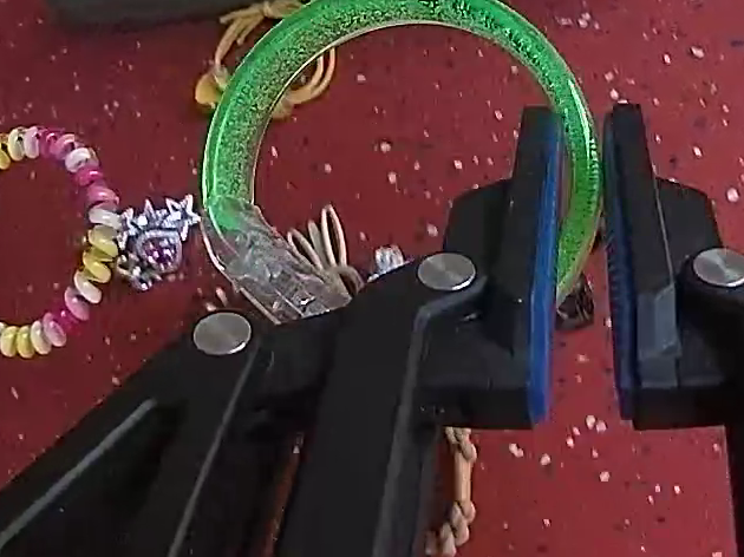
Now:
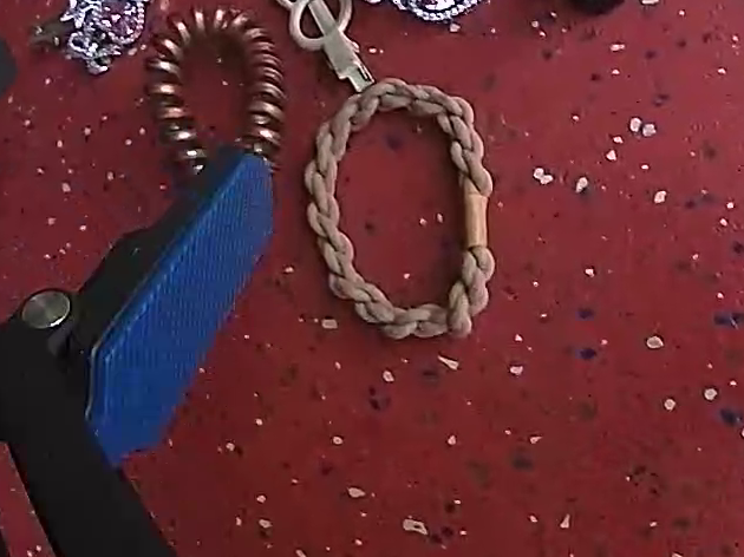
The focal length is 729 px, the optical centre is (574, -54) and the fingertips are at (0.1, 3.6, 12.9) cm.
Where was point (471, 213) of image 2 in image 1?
[460, 479]
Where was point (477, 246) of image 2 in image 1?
[463, 500]
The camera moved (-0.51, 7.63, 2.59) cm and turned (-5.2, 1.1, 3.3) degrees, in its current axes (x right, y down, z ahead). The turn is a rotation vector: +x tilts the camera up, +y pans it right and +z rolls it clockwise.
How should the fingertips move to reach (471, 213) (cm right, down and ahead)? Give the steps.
In image 1: (460, 479)
Lens distortion: too large to triangulate
Depth by eye ≈ 14.7 cm
Right of the camera ≈ -2.2 cm
Down from the camera ≈ 5.7 cm
From the fingertips = (right, down, depth) − fingertips = (-2.2, 5.7, 14.7) − (0.1, 3.6, 12.9) = (-2.3, 2.1, 1.8) cm
Between the fingers? no
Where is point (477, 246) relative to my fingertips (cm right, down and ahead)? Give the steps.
In image 1: (463, 500)
Lens distortion: too large to triangulate
Depth by eye ≈ 14.2 cm
Right of the camera ≈ -2.0 cm
Down from the camera ≈ 6.2 cm
From the fingertips = (right, down, depth) − fingertips = (-2.0, 6.2, 14.2) − (0.1, 3.6, 12.9) = (-2.1, 2.6, 1.3) cm
Between the fingers? no
